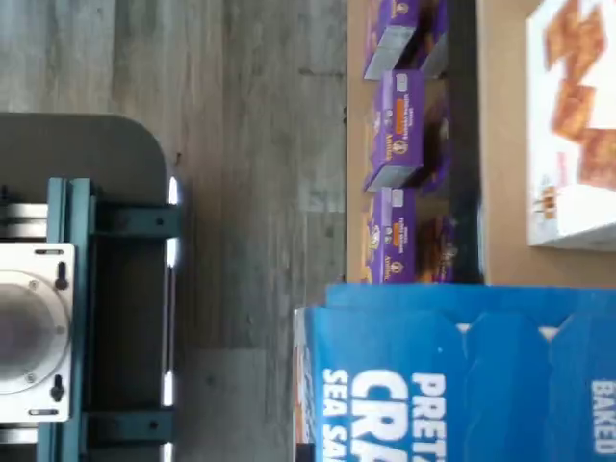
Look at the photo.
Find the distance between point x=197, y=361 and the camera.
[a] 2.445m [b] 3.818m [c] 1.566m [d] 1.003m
[d] 1.003m
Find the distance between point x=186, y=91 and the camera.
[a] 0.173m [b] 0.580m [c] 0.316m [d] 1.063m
[d] 1.063m
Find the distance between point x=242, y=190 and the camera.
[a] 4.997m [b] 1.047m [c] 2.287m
[b] 1.047m
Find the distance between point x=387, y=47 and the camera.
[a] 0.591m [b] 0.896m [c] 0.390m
[b] 0.896m
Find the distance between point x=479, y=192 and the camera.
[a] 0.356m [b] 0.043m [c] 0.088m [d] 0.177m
[a] 0.356m
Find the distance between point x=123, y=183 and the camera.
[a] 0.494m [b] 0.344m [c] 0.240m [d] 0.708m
[d] 0.708m
